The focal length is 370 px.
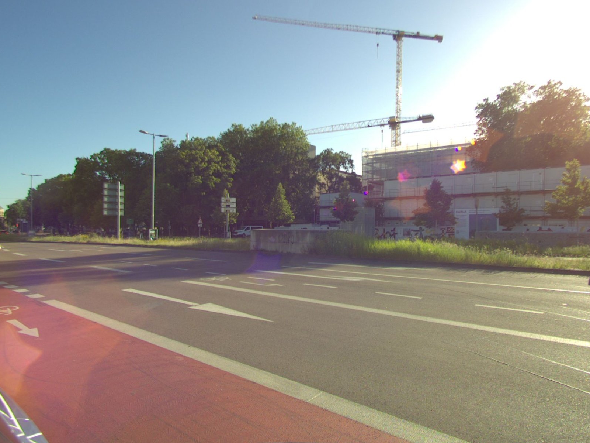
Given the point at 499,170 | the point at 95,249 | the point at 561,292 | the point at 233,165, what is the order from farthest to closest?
the point at 233,165 → the point at 499,170 → the point at 95,249 → the point at 561,292

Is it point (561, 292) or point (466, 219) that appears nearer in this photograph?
point (561, 292)

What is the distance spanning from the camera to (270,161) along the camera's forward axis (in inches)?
3127

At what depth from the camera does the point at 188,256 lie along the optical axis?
18.2 metres

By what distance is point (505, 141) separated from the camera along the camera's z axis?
54.6 metres

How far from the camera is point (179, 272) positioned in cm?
1189

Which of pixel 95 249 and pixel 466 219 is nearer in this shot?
pixel 95 249

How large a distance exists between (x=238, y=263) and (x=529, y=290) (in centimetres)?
975

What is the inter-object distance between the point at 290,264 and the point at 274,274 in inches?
103

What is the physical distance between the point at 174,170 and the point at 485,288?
198 ft

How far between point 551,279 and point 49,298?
11723 millimetres

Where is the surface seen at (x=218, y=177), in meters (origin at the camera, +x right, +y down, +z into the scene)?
(-14.50, -8.07, 69.36)

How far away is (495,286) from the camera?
829cm

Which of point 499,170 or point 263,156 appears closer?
point 499,170

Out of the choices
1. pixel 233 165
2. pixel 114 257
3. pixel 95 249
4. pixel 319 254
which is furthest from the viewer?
pixel 233 165

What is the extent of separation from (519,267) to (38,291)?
510 inches

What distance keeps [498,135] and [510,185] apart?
38.6 ft

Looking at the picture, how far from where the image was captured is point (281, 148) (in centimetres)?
7904

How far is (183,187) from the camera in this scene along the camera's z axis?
62.9 m

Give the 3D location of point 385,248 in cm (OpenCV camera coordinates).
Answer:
(345, 99, 1398)

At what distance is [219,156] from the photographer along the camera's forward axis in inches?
2722

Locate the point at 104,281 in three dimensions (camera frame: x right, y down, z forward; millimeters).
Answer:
(-5312, 1617, 10270)

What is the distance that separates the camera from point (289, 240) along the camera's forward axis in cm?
1718
